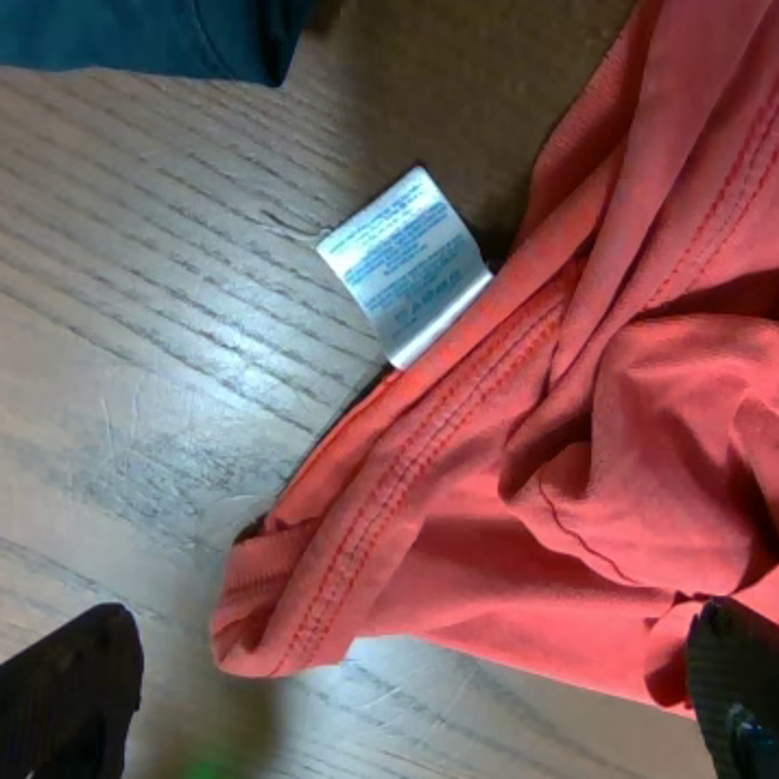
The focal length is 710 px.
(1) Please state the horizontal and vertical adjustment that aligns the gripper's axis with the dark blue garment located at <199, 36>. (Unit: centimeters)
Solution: Left by 3.7 centimeters and up by 7.3 centimeters.
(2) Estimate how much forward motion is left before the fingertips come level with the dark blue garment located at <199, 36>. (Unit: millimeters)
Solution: 67 millimeters.
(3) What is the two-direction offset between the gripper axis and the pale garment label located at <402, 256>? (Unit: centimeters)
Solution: Left by 0.3 centimeters and up by 2.5 centimeters.
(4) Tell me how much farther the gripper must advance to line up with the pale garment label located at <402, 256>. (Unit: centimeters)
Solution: 9.7 centimeters.
